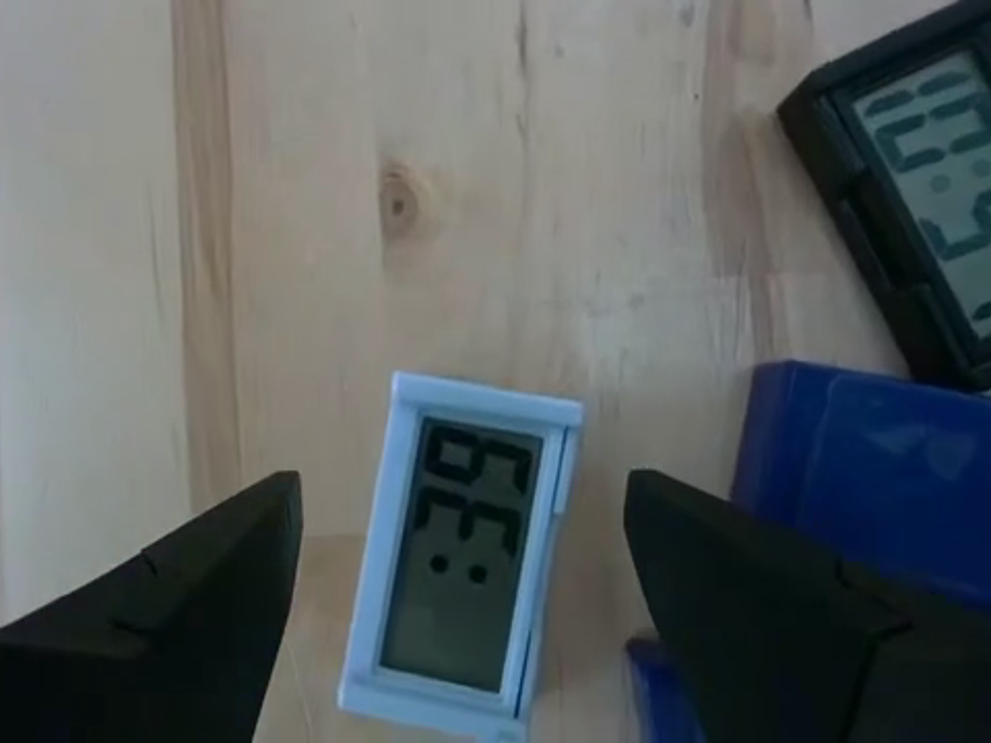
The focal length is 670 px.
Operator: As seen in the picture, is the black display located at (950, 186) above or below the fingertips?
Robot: above
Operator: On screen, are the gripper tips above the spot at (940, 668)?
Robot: yes
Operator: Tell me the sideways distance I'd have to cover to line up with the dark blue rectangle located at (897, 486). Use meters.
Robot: right by 0.069
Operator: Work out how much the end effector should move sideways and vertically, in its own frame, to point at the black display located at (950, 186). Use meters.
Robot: right by 0.080, up by 0.048
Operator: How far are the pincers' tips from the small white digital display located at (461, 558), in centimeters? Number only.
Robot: 1.5
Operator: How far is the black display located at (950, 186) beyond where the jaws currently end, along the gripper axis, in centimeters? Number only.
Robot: 1.7
